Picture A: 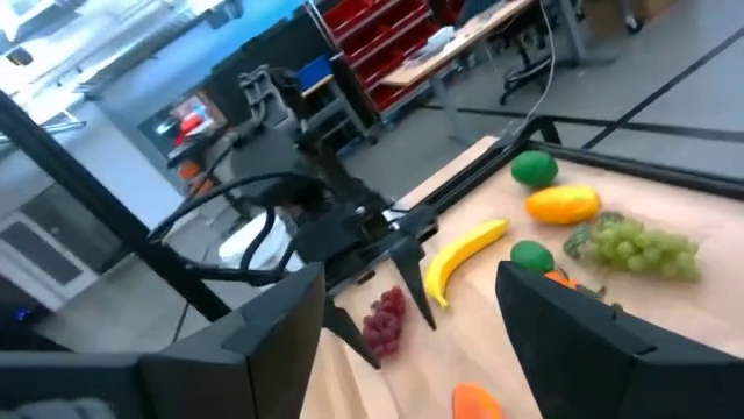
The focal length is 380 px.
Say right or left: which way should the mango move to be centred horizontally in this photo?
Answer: left
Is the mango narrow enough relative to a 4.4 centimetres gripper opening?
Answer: nope
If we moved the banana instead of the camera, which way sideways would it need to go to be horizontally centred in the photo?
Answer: left
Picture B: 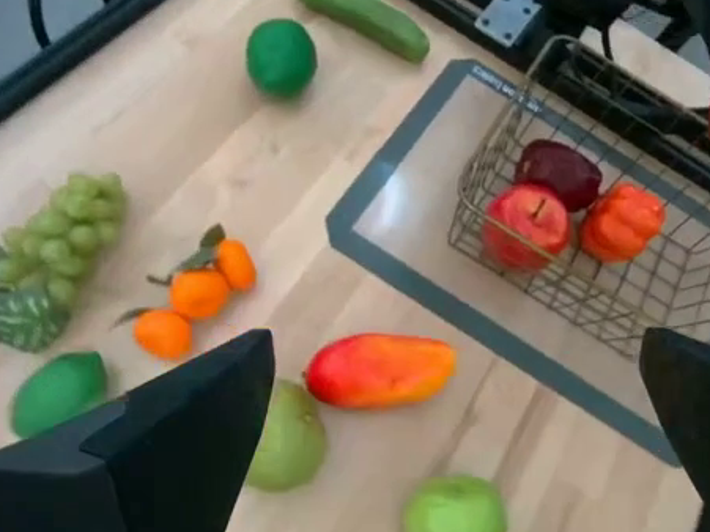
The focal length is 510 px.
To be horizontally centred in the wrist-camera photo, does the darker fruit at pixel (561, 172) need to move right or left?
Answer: left
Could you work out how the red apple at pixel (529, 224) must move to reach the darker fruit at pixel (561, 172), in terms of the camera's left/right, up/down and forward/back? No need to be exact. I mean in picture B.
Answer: 4 centimetres right, then 5 centimetres up, then 4 centimetres forward
